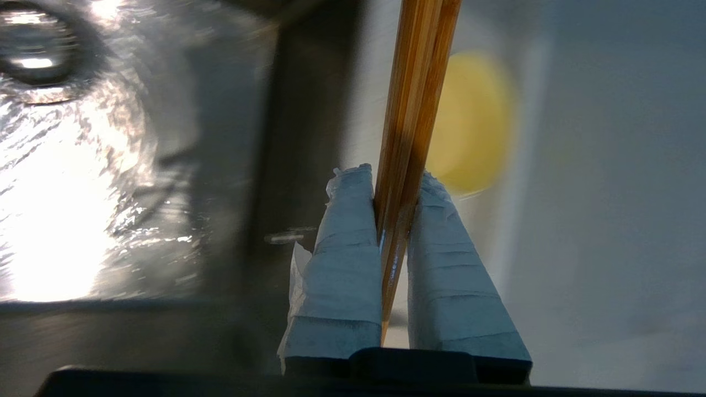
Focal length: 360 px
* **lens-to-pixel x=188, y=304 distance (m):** 0.432
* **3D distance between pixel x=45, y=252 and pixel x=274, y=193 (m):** 0.251
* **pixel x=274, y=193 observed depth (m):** 0.447
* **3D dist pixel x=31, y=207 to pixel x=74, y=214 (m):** 0.037
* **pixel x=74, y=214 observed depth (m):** 0.394
